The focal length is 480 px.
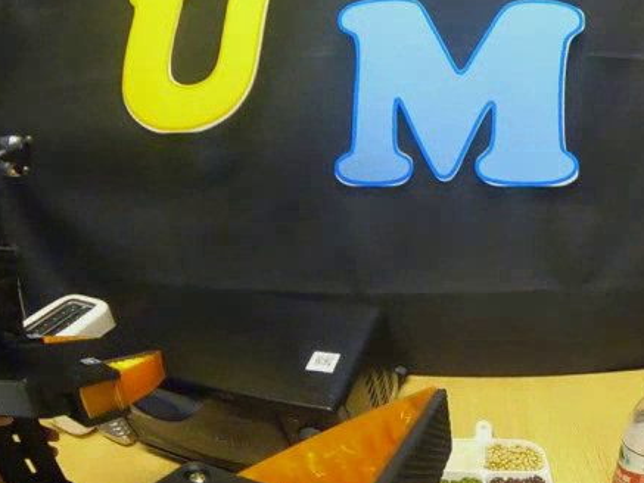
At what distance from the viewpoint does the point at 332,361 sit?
0.500m

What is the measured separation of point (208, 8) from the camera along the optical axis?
2.198 ft

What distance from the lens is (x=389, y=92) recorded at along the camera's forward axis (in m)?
0.608

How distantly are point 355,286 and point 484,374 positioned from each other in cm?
25.7

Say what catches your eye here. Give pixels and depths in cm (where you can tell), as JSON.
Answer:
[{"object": "oven", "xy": [249, 371], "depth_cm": 49.5}, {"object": "small water bottle", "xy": [643, 452]}]

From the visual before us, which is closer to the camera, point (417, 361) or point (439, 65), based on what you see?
point (439, 65)

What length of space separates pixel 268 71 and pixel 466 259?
42.5 centimetres

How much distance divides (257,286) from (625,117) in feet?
2.058

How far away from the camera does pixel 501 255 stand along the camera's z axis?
0.627m

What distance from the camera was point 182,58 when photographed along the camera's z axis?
0.701 metres

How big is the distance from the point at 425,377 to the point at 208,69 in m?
0.641

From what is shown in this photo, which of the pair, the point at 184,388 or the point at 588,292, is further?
the point at 588,292

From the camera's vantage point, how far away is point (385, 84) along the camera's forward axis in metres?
0.608

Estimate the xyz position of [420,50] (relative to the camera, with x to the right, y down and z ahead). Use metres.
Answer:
(0.114, -0.286, 0.579)

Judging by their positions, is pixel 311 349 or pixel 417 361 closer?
pixel 311 349

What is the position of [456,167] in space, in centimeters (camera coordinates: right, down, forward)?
(17.8, -11.3, 60.8)

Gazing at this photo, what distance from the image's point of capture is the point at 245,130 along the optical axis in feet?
2.288

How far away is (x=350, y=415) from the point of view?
451mm
